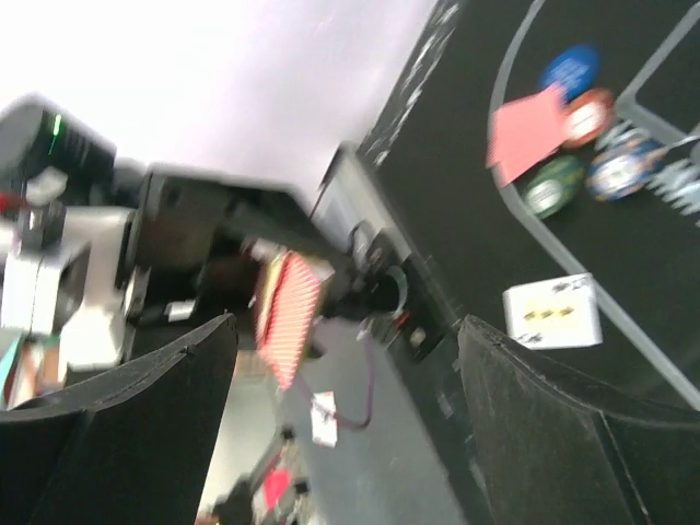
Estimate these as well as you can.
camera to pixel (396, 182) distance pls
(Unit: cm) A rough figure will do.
63 cm
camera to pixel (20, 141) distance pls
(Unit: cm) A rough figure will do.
24 cm
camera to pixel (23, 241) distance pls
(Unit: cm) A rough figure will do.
20 cm
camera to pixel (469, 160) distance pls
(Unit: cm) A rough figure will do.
51 cm
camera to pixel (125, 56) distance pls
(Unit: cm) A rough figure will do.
56 cm
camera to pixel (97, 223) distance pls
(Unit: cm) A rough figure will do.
23 cm
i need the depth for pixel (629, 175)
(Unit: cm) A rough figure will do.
34 cm
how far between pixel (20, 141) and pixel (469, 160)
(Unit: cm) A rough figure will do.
43 cm
